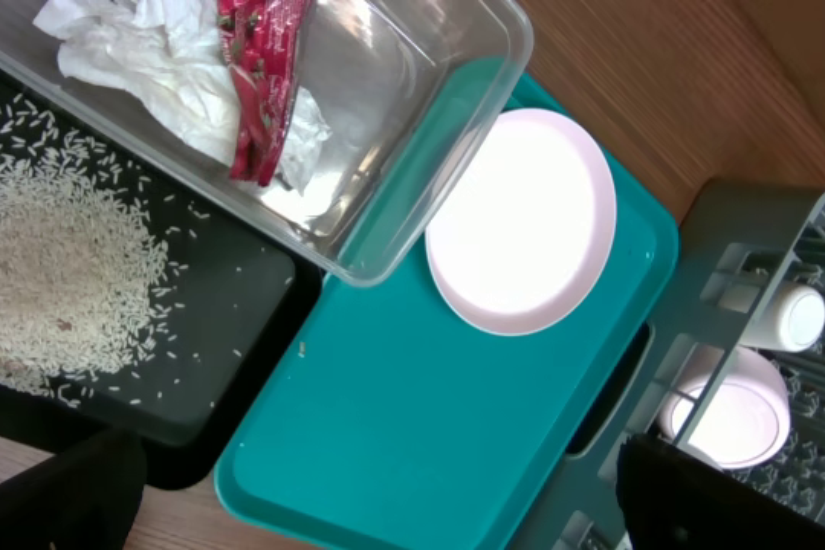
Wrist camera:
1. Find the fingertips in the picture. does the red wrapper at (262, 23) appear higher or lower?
higher
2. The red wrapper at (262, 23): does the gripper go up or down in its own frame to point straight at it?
up
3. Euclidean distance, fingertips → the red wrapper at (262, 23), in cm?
27.0
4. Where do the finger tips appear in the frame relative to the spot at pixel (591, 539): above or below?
above
